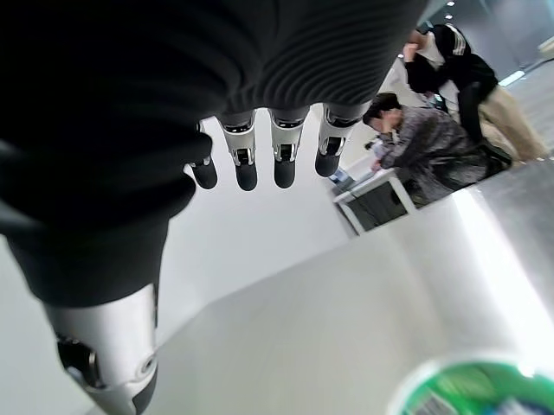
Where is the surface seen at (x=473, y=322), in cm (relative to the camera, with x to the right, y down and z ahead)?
(16.5, 7.8, 21.3)

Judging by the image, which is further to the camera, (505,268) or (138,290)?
(505,268)

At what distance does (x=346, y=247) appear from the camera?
1.824ft

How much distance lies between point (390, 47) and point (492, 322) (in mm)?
227

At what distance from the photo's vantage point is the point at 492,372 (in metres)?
0.171

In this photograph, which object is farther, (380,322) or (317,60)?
(380,322)

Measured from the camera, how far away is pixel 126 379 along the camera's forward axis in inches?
3.09

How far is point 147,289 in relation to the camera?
2.77 inches

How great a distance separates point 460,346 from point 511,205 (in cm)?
22.5

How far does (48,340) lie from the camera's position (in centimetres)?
64.3

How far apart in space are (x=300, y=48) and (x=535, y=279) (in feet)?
0.880

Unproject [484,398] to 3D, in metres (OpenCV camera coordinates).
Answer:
(0.132, 0.104, 0.160)

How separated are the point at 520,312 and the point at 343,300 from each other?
0.196 metres

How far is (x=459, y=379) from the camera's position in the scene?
0.592ft

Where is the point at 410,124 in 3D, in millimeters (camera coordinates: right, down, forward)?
(859, -559, 1582)

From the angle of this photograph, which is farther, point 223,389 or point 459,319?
point 223,389

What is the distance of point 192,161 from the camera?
0.203ft

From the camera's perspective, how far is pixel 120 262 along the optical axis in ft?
0.195

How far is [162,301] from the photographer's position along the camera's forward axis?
2.778ft

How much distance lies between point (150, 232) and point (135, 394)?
2.26 inches

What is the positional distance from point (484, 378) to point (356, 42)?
0.212 meters

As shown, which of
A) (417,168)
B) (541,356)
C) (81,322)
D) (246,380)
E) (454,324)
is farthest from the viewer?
(417,168)

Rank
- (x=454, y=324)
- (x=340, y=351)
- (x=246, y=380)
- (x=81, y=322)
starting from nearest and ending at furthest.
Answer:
1. (x=81, y=322)
2. (x=454, y=324)
3. (x=340, y=351)
4. (x=246, y=380)
